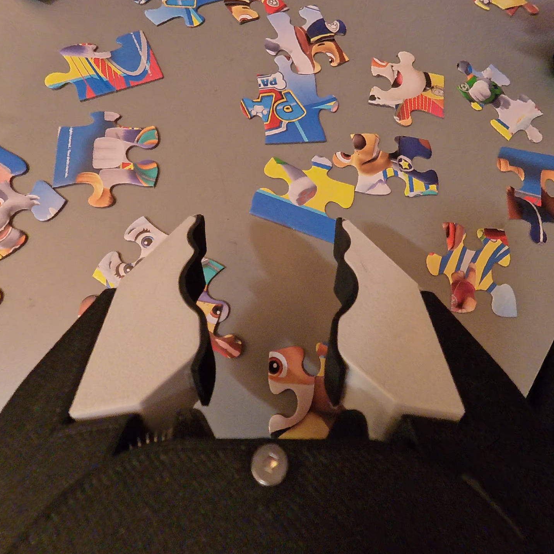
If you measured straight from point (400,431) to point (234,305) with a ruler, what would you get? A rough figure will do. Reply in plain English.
Close to 13 cm.
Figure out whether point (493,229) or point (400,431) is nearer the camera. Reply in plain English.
point (400,431)
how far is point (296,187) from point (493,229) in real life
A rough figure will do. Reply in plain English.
It comes to 14 cm.
